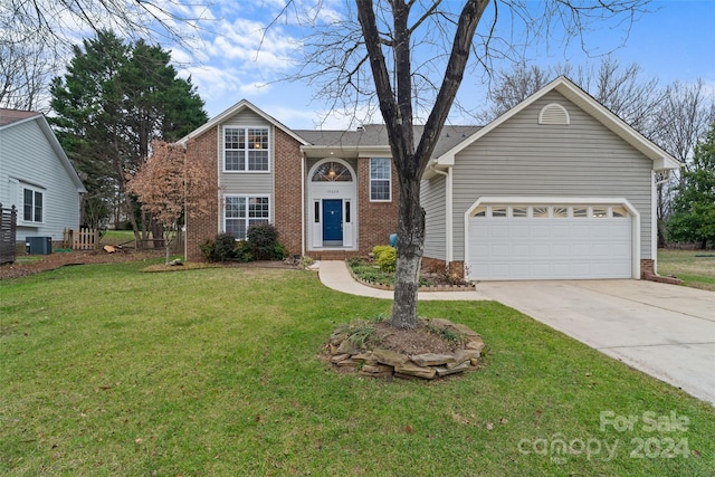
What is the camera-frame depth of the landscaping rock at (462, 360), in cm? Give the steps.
Opposite edges: (444, 366), (480, 357)
Physical span parallel to the image plane ≈ 39.6 cm
Span in pixels = √((480 - 444)² + (366 - 357)²) = 37 px
Focal length ≈ 340 px
Depth = focal length · physical span / span in pixels = 340 · 39.6 / 37 = 363.9 cm
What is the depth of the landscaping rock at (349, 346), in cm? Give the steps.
Opposite edges: (337, 347), (359, 349)
Physical span parallel to the image plane ≈ 25.0 cm
Span in pixels = √((359 - 337)² + (349 - 347)²) = 22 px
Depth = focal length · physical span / span in pixels = 340 · 25.0 / 22 = 386.4 cm
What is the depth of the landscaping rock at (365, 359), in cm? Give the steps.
Opposite edges: (351, 358), (375, 358)
Physical span parallel to the image plane ≈ 26.0 cm
Span in pixels = 375 - 351 = 24 px
Depth = focal length · physical span / span in pixels = 340 · 26.0 / 24 = 368.3 cm
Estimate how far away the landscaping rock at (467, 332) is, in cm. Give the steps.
Opposite edges: (453, 323), (481, 342)
Physical span parallel to the image plane ≈ 45.1 cm
Span in pixels = √((481 - 453)² + (342 - 323)²) = 34 px
Depth = focal length · physical span / span in pixels = 340 · 45.1 / 34 = 451.0 cm
